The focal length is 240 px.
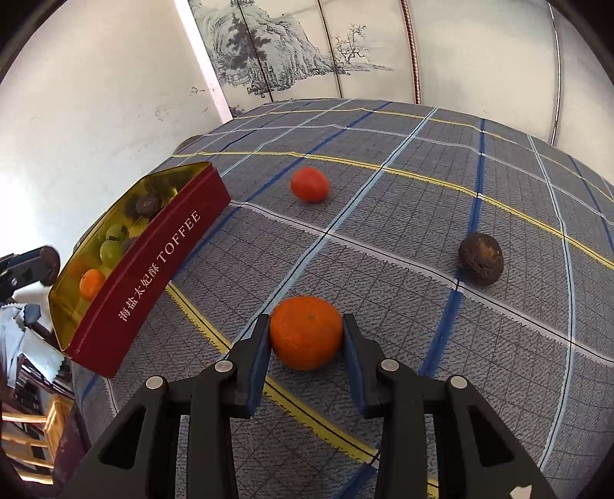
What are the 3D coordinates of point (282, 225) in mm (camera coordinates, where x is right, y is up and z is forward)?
(-19, 30, 200)

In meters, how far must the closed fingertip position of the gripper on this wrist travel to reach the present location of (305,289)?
0.03

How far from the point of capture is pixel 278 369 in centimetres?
12.0

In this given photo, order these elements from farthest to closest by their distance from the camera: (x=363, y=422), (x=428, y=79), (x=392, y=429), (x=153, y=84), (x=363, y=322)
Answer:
(x=153, y=84) > (x=428, y=79) > (x=363, y=322) > (x=363, y=422) > (x=392, y=429)

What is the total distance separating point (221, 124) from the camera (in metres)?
1.59

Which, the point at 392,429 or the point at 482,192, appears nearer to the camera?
the point at 392,429

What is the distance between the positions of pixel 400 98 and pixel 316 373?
0.93m

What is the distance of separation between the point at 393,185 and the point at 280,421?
8.19 inches

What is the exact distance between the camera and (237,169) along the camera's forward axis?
30.7 cm

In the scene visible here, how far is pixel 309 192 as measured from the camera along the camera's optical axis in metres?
0.20

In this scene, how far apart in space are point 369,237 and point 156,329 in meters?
0.18

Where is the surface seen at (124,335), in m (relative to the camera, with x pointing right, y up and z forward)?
(-0.148, -0.062, 0.145)

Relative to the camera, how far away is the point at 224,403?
0.06 m

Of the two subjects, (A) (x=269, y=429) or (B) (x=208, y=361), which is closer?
(A) (x=269, y=429)

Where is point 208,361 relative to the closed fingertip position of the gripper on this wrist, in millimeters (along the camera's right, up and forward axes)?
(-62, -27, 2)

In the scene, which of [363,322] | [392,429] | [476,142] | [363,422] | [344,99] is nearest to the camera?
[392,429]

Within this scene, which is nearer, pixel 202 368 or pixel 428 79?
pixel 202 368

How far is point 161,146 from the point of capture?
131.4cm

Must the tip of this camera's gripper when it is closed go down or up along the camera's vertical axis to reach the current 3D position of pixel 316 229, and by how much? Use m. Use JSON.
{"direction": "up", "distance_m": 0.061}

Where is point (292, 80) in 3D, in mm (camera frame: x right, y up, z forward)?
(-71, 995, 1031)

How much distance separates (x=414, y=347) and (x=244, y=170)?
0.947ft

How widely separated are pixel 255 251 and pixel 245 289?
35 millimetres

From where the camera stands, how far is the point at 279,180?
0.25 metres

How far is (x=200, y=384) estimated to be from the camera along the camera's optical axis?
65mm

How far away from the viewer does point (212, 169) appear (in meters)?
0.22

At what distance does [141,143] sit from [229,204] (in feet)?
5.24

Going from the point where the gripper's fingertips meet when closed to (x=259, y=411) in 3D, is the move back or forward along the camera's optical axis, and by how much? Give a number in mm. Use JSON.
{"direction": "back", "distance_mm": 24}
